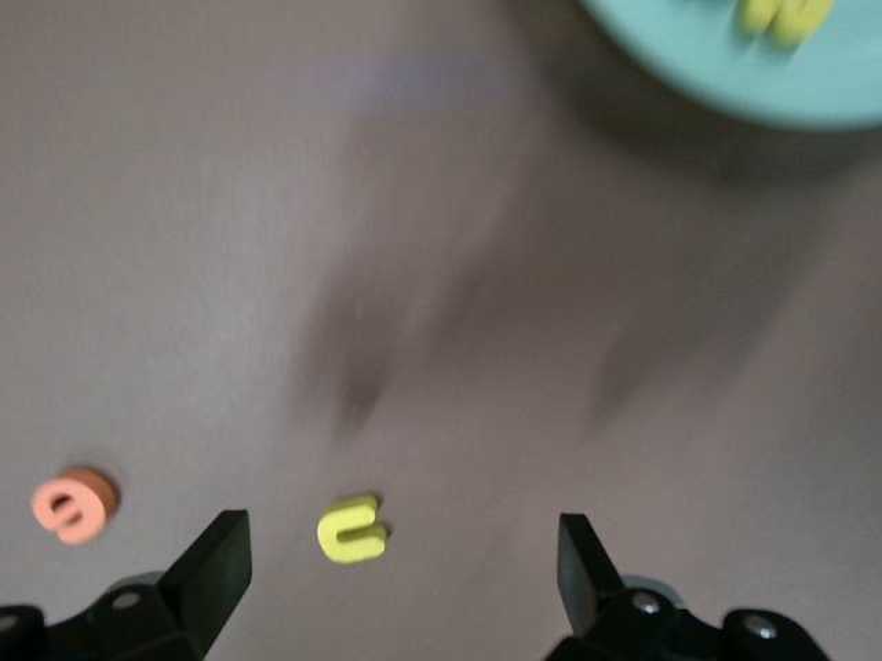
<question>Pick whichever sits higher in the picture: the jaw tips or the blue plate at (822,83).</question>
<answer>the blue plate at (822,83)</answer>
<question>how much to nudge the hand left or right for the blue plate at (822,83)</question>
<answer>right: 12.6 cm</answer>
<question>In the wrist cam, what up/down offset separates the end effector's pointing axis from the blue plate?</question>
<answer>up: 13.5 cm</answer>
